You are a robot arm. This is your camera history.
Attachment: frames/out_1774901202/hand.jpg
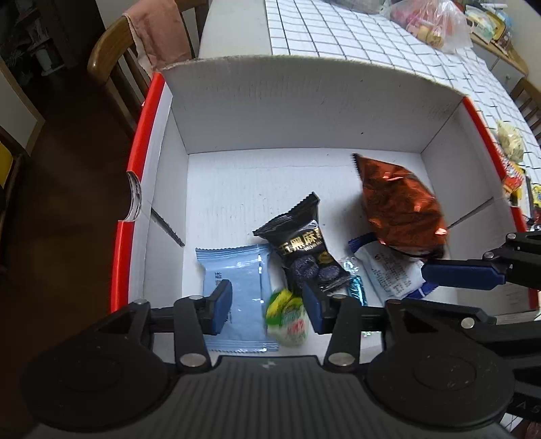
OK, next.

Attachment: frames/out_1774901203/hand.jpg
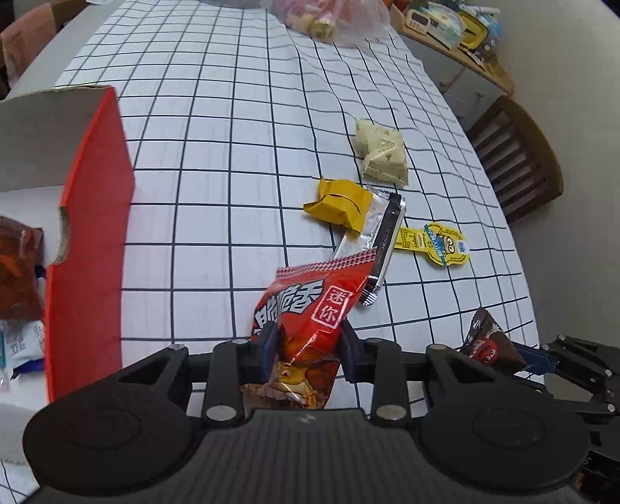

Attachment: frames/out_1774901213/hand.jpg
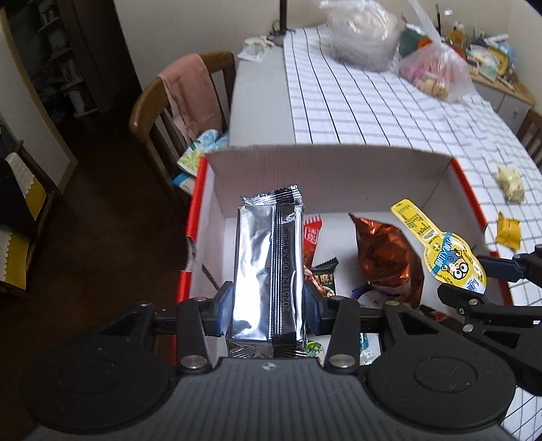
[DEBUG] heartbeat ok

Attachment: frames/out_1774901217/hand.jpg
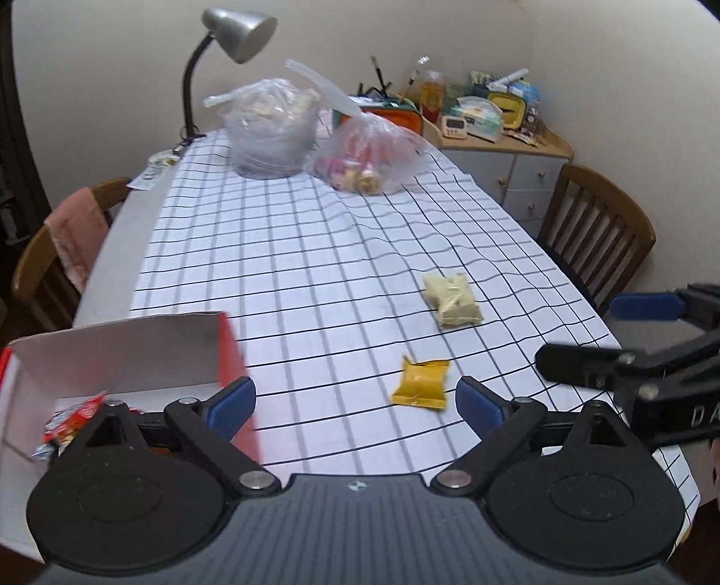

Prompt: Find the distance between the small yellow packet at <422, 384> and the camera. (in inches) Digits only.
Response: 13

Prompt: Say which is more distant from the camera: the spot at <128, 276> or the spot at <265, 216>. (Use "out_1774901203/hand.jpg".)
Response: spot at <265, 216>

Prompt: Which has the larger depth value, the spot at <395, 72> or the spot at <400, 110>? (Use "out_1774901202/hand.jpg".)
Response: spot at <400, 110>

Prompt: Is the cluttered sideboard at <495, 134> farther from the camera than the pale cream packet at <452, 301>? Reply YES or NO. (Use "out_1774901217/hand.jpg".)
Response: YES.

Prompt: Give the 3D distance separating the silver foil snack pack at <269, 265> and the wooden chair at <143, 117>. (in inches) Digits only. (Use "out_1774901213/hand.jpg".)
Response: 20

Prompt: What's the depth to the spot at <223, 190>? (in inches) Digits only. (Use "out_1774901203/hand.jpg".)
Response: 10

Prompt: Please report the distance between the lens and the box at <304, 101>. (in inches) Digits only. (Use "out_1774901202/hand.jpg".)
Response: 8

